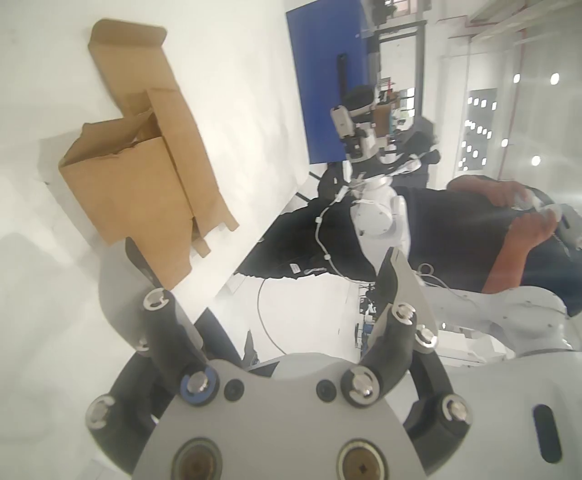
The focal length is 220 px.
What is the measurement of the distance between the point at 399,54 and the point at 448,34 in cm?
183.2

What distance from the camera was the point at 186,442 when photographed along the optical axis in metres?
0.046

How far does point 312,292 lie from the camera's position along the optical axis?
3037 millimetres

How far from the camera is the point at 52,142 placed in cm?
14.0

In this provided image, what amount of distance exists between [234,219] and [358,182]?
25.9 centimetres

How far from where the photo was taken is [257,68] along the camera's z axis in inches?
14.58

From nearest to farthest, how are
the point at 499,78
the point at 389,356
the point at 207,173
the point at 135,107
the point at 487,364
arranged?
the point at 389,356
the point at 135,107
the point at 207,173
the point at 487,364
the point at 499,78

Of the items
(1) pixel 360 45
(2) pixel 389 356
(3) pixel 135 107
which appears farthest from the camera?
(1) pixel 360 45

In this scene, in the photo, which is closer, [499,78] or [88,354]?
[88,354]

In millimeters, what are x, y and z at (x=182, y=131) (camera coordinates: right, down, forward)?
(-98, -106, 208)

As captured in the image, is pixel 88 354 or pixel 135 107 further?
pixel 135 107

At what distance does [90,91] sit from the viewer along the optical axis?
0.158 metres

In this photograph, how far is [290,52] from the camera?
0.488 meters

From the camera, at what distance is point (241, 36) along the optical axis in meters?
0.327

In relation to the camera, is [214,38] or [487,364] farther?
[487,364]

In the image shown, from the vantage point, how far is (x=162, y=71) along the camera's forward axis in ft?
0.693

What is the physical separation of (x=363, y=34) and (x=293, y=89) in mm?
245

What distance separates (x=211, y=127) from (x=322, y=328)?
366.2 centimetres

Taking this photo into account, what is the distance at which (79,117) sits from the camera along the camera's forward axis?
153 mm

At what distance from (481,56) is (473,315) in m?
7.994

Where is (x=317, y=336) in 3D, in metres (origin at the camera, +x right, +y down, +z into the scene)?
(0.524, 1.452, 3.249)

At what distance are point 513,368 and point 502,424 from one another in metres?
0.095

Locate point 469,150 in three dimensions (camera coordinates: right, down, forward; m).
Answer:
(5.076, -2.425, 5.606)
